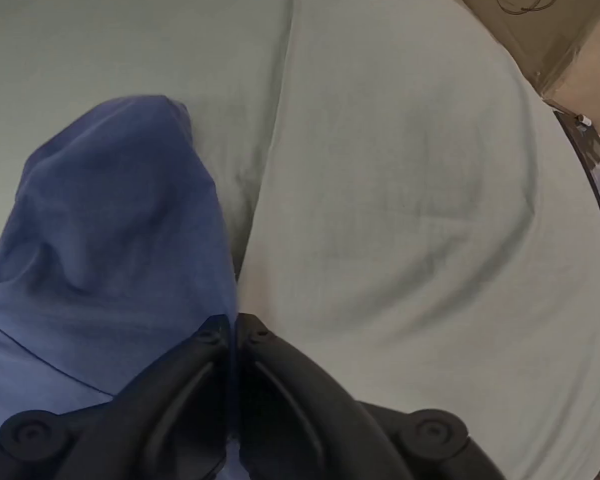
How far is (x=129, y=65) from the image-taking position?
0.512ft

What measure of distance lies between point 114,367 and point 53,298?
0.052 metres

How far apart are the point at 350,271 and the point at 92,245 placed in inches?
5.33

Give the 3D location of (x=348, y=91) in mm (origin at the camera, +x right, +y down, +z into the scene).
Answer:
(39, -103, 185)

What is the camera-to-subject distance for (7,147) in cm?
11.7

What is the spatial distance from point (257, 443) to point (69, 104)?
0.754ft

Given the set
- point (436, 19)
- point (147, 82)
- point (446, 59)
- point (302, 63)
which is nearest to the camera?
point (147, 82)

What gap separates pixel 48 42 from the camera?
0.488 ft

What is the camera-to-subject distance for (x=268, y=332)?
0.310ft

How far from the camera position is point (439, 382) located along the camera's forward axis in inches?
5.53

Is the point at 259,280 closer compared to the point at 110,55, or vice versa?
the point at 259,280

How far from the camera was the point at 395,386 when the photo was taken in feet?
0.442

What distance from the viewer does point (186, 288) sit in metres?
0.131

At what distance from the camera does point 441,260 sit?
0.161 metres

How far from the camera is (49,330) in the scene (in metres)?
0.103

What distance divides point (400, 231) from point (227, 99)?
0.437 feet

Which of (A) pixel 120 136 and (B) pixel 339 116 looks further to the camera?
(B) pixel 339 116

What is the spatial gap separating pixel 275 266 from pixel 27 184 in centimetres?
15.6

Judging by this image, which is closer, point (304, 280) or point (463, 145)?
point (304, 280)

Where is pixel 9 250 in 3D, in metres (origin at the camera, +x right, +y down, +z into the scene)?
(-0.166, 0.013, 0.105)

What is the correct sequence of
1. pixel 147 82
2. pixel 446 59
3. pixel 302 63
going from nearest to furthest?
pixel 147 82 → pixel 302 63 → pixel 446 59

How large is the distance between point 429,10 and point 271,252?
392 millimetres

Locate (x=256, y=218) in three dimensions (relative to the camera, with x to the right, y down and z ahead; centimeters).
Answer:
(-2.2, -1.1, 14.3)
